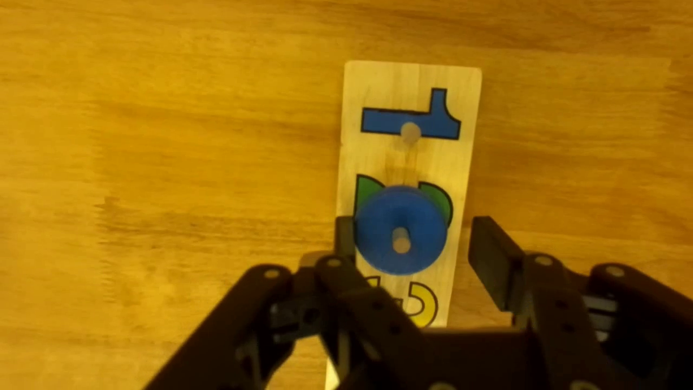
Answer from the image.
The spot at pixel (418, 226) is 2.3 cm above the table.
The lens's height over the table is 17.2 cm.
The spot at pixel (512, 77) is 0.0 cm above the table.
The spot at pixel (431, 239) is 2.3 cm above the table.
